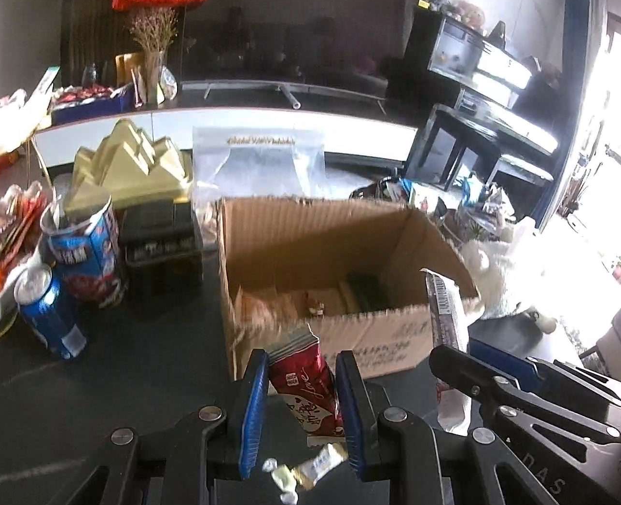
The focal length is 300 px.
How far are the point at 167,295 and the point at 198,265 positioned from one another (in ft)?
0.201

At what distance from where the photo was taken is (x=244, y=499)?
203 mm

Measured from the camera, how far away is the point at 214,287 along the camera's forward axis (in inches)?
15.42

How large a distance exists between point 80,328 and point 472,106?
1.734 meters

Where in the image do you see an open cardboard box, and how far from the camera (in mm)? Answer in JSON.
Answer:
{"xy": [368, 342], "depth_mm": 241}

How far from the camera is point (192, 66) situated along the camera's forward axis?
119.4 cm

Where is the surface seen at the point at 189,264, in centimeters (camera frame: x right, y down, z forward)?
(-15.5, 1.3, 35.7)

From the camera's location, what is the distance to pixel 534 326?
1.509 feet

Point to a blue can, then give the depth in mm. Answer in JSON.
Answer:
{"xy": [49, 318], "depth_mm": 211}

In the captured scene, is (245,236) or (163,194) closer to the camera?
(245,236)

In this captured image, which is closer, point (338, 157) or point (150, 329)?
point (150, 329)

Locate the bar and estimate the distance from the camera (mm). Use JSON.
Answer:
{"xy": [448, 313], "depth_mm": 157}

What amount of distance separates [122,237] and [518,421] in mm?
396

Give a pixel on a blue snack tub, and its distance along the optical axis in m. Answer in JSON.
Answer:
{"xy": [86, 255], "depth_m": 0.260}

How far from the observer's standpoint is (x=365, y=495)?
223mm

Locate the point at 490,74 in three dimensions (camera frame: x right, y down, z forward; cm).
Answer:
(115.6, -118.2, 139.5)

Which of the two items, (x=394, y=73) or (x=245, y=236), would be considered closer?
(x=245, y=236)

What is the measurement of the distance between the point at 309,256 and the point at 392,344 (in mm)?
150

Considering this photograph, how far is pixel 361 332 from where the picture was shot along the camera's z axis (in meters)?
0.224

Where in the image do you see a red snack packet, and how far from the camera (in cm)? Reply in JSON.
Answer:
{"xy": [305, 385], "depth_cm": 10.6}

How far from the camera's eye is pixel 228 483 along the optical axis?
0.212 metres

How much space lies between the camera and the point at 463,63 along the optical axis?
4.353 ft

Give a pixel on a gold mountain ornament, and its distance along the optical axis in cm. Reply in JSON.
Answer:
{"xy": [131, 168], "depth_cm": 34.7}
